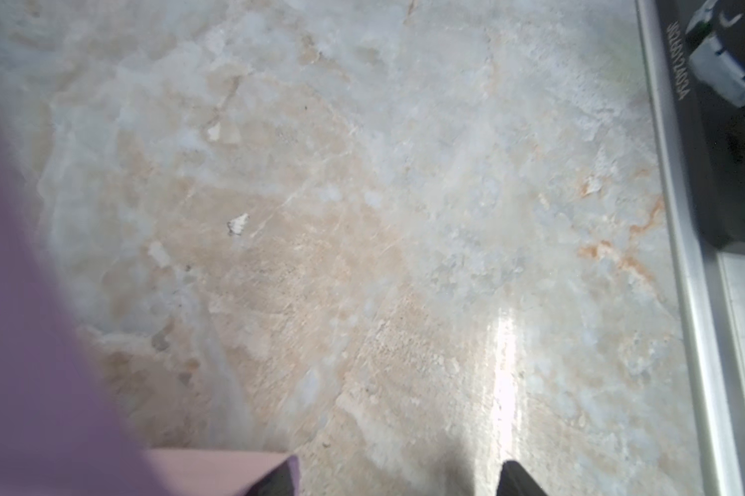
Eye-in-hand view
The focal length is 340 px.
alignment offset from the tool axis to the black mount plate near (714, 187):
Right by 14 cm, up by 6 cm.
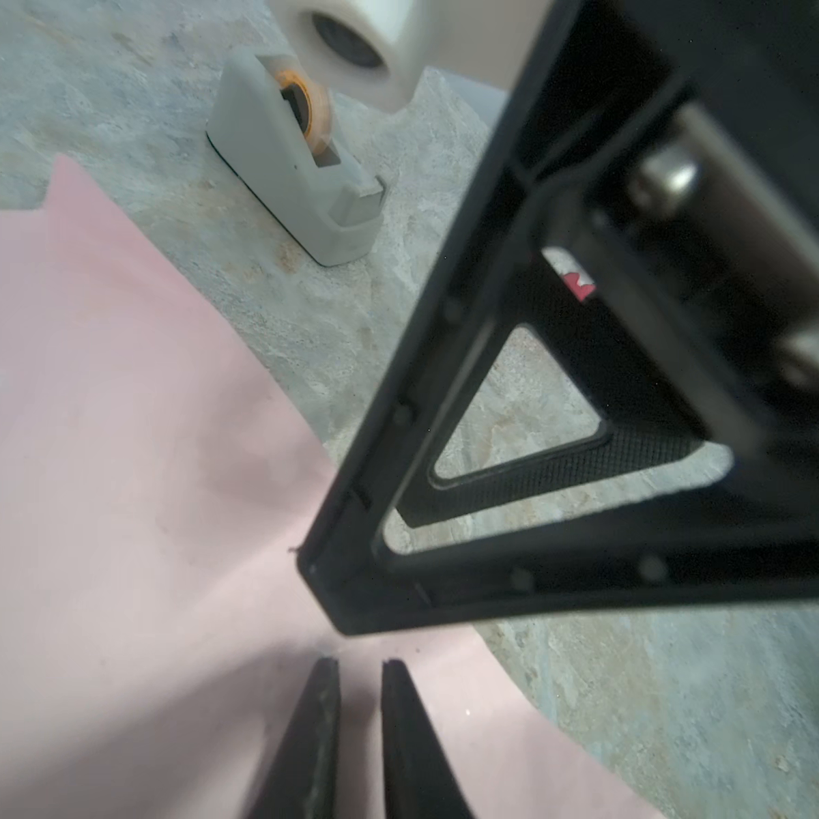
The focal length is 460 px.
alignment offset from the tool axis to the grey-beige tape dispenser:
Left by 3 cm, up by 8 cm.
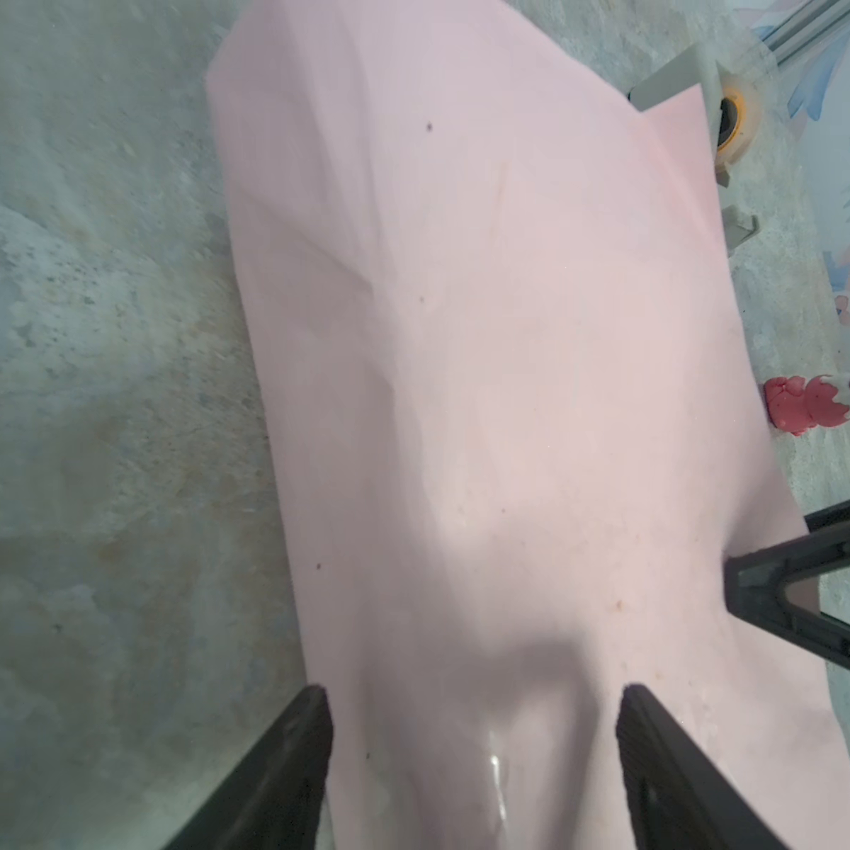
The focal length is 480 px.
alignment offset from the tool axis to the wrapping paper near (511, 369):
Right by 1 cm, up by 6 cm.
